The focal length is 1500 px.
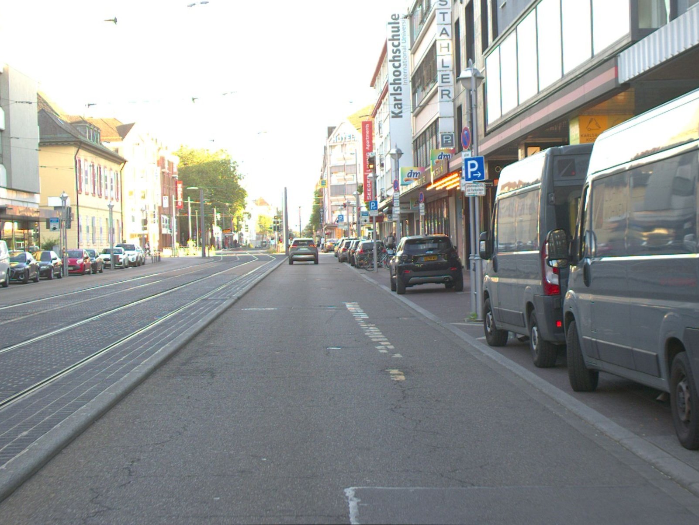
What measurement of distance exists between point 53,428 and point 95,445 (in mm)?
602

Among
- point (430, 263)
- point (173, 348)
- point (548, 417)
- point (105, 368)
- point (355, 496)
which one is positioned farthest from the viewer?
point (430, 263)

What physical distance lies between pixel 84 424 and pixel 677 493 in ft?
15.8

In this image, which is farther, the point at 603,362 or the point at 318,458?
the point at 603,362

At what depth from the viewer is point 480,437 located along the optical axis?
1151 cm

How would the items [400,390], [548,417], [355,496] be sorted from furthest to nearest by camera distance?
[400,390] → [548,417] → [355,496]

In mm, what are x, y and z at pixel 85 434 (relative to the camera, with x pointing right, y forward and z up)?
(-1969, 11152, -1274)

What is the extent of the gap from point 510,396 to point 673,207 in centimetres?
404

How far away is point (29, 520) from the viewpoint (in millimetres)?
8098

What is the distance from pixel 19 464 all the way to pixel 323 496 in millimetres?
2119

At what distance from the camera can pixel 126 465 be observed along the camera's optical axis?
32.9 feet

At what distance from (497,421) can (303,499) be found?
3.99 m

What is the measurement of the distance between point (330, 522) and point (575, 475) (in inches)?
84.2

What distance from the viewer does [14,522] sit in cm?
815

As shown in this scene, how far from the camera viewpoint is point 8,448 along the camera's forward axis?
34.0ft

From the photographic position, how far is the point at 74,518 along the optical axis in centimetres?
816

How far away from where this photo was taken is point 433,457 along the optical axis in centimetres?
1046

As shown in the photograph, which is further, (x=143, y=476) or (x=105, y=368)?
(x=105, y=368)

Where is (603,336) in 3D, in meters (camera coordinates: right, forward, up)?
(2.26, 13.40, -0.65)

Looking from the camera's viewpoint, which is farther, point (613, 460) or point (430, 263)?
point (430, 263)

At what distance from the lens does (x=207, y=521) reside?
803 cm

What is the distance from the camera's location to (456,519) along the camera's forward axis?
8125 mm

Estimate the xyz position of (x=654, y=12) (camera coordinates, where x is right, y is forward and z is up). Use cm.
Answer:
(510, 2506, 414)
